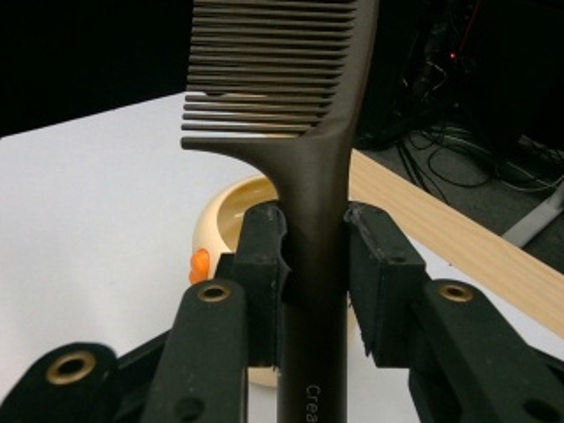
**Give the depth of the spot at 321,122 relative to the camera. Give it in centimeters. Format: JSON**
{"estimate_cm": 9.8}

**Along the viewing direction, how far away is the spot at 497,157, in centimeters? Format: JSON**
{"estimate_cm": 152.6}

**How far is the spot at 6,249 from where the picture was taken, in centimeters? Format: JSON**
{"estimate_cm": 29.7}

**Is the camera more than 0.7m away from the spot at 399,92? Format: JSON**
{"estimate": true}

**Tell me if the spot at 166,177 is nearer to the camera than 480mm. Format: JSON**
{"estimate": true}

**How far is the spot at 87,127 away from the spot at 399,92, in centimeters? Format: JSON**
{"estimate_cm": 140.7}

